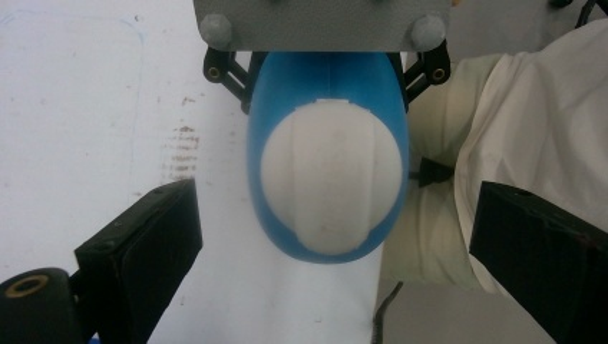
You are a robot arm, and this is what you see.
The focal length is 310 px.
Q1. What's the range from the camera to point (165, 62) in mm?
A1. 355

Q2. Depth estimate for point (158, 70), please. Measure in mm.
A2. 355

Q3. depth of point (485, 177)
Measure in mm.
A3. 414

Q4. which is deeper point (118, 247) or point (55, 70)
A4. point (55, 70)

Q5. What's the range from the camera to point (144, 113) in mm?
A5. 357

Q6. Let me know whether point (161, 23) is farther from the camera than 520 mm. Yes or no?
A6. no

